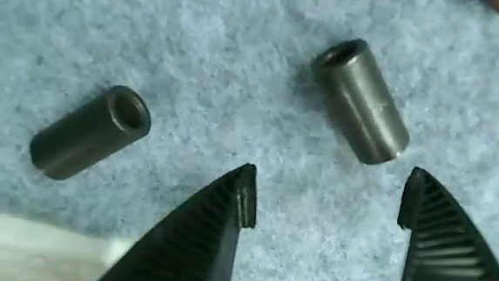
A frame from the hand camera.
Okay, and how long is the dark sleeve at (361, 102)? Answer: 1.5 inches
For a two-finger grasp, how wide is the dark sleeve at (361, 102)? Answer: 0.7 inches
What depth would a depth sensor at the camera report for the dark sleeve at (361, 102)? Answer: 4.4 inches
